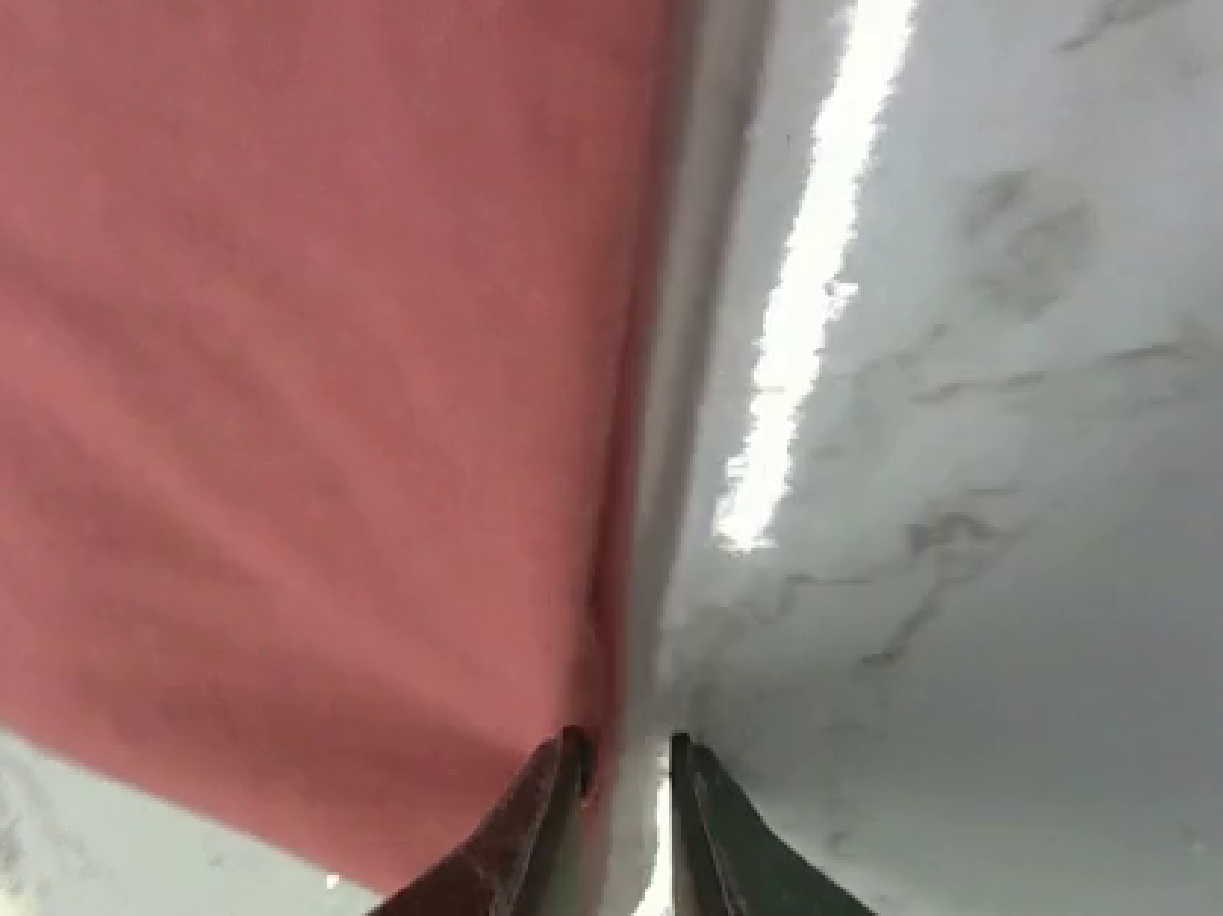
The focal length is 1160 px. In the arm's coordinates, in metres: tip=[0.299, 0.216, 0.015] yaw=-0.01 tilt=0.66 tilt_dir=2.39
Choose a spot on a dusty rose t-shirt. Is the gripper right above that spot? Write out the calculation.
Dusty rose t-shirt: at (178, 251)
Going straight down, the gripper lands at: (652, 743)
Offset right in the picture ≈ -0.063 m
Offset up in the picture ≈ 0.061 m
Picture right, in the arm's axes = (cos(yaw), sin(yaw)) = (cos(-0.01), sin(-0.01)) = (1.000, -0.010)
Picture up, in the arm's axes = (-sin(yaw), cos(yaw)) = (0.010, 1.000)
Move = offset right × picture right + offset up × picture up = -0.063 × (1.000, -0.010) + 0.061 × (0.010, 1.000) = (-0.062, 0.062) m
New position = tip + move = (0.299, 0.216) + (-0.062, 0.062) = (0.237, 0.278) m
Distance to move = √((-0.062)² + 0.062²) = 0.088 m
Lined up (within 0.02 m)? 0.088 ≥ 0.02, so no
